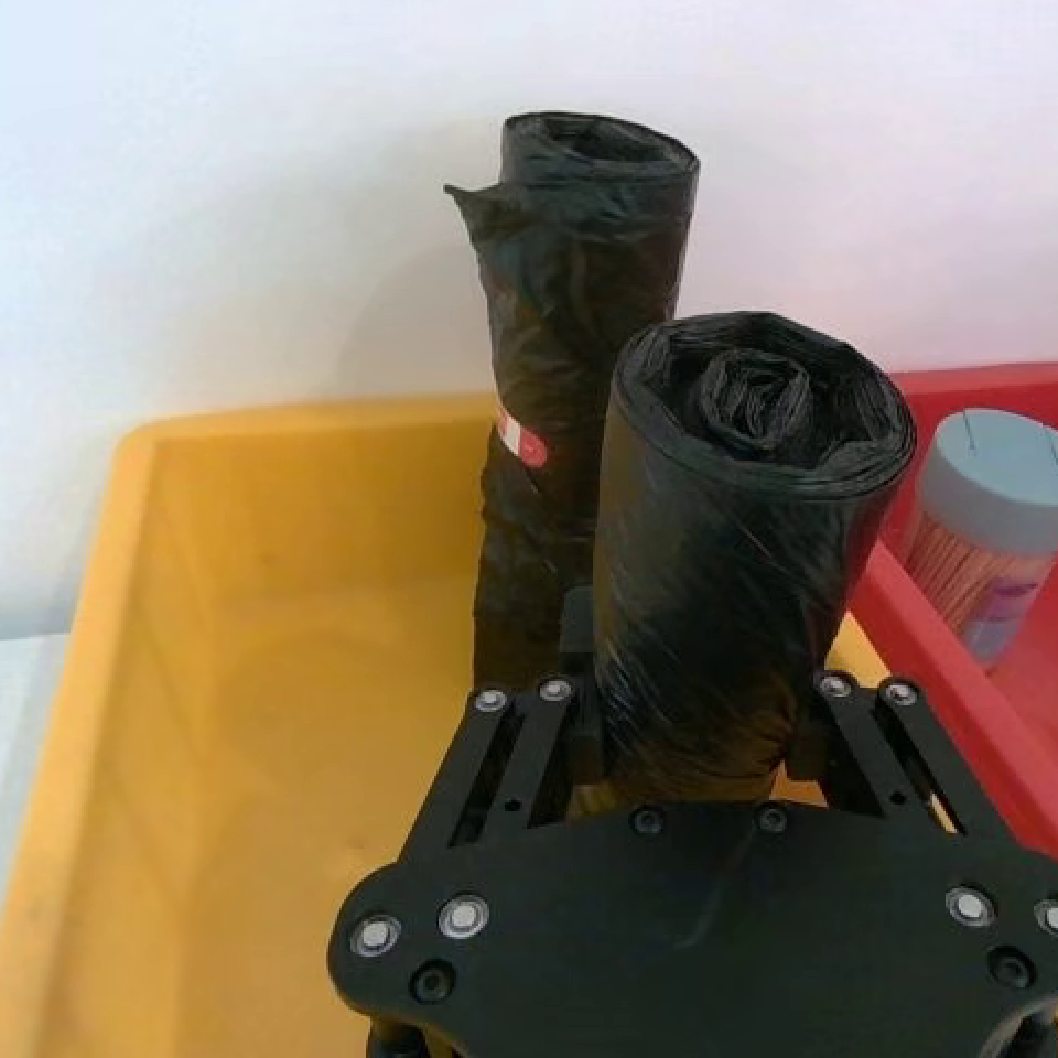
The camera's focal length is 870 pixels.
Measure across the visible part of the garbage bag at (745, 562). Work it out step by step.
Physical size ≈ 4.1 cm
Endpoints: (595, 545), (858, 575)
Apparent size = √((858 − 595)² + (575 − 545)²) = 265 px
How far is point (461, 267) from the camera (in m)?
0.260
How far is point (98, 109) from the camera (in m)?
0.208
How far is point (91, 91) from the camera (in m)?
0.205
